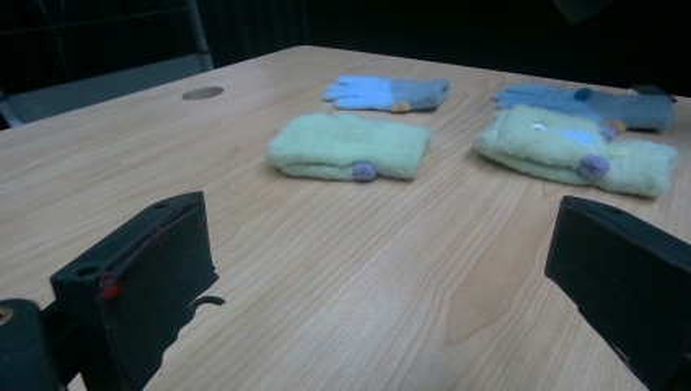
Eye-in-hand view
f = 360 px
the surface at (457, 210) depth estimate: 8.3 in
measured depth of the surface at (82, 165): 11.4 in
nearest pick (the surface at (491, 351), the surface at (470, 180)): the surface at (491, 351)
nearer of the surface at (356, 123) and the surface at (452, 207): the surface at (452, 207)
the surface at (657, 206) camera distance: 8.1 in
